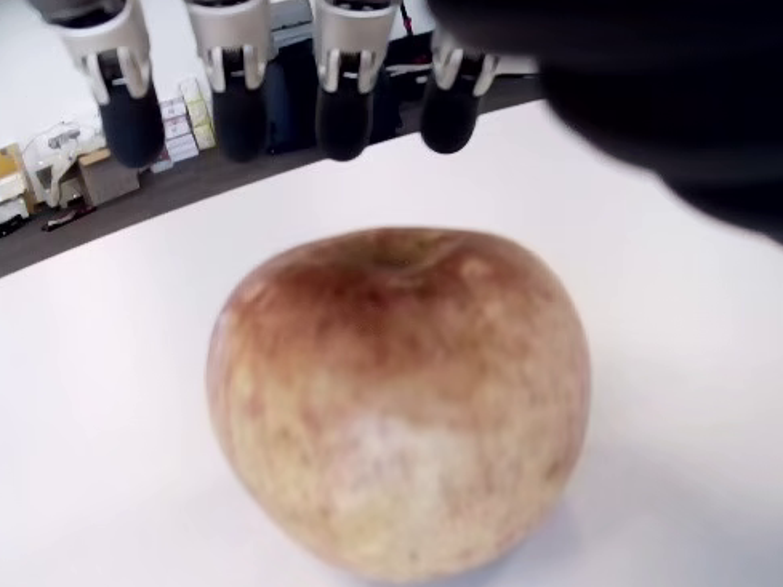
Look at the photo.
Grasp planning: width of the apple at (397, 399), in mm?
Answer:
Best guess: 68 millimetres.
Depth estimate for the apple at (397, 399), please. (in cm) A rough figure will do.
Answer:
10 centimetres.
